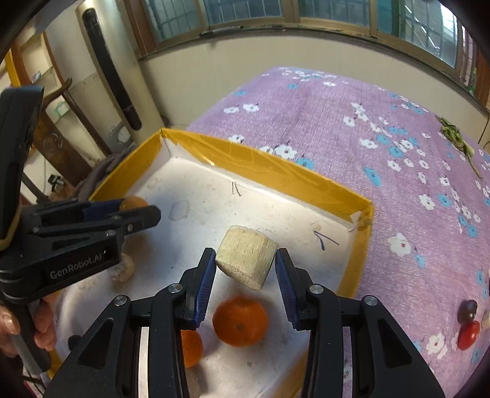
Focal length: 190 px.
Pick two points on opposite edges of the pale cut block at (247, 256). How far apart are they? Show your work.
True size ≈ 3.3 cm
Edges: (220, 245), (270, 266)
Size in pixels = sqrt((270 - 220)^2 + (266 - 245)^2) = 54 px
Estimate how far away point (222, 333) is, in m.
0.094
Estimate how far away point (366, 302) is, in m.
0.061
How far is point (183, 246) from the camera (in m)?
0.155
